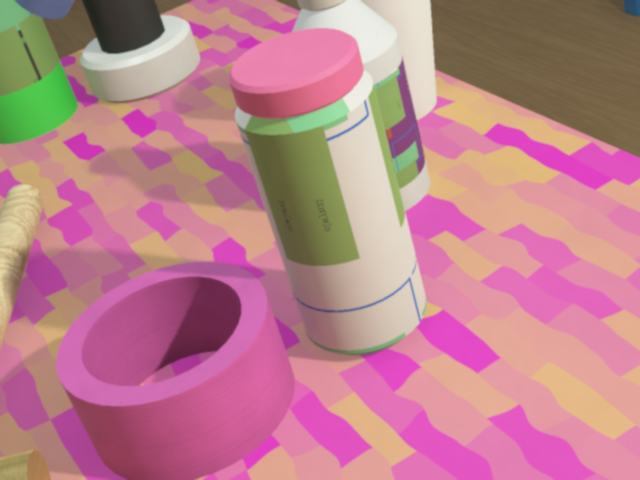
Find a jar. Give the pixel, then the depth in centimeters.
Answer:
(329, 188), 44.3 centimeters

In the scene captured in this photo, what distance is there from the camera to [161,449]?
0.449m

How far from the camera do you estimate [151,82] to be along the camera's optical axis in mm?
809

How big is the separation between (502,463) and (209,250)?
24.9cm

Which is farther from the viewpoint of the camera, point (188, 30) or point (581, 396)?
point (188, 30)

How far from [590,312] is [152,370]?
0.216 metres

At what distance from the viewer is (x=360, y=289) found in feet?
1.550

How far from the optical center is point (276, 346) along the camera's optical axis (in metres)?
0.474

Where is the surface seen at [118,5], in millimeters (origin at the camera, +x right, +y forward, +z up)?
(-152, 792, 177)

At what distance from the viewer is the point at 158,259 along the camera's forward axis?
0.618 m

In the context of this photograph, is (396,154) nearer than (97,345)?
No

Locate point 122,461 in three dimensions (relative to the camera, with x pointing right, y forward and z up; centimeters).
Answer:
(-8.7, 46.3, -9.8)

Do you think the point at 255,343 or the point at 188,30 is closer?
the point at 255,343

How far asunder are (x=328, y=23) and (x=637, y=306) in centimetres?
21.1

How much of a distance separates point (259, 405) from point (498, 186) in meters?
0.209

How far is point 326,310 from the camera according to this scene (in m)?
0.482

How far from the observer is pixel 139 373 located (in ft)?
1.716

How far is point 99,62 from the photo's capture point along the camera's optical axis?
0.810 m
